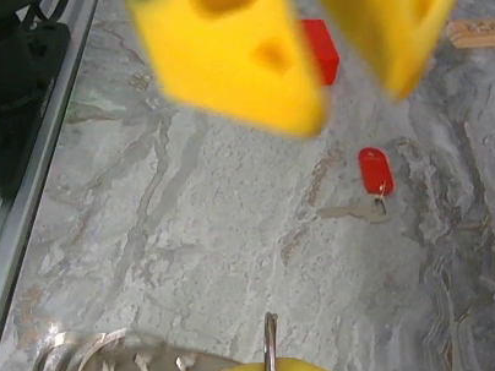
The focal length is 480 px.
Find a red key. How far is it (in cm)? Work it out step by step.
Position in the image: (374, 172)
Endpoints: (360, 176), (390, 168)
Size in the image = √((390 − 360)² + (176 − 168)²) = 31 px
True size ≈ 2.5 cm
Depth = focal length × true size ÷ size in the image = 480 × 2.5 ÷ 31 = 38.7 cm
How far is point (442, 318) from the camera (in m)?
0.30
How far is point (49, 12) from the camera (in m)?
0.46
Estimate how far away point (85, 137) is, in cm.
36.7
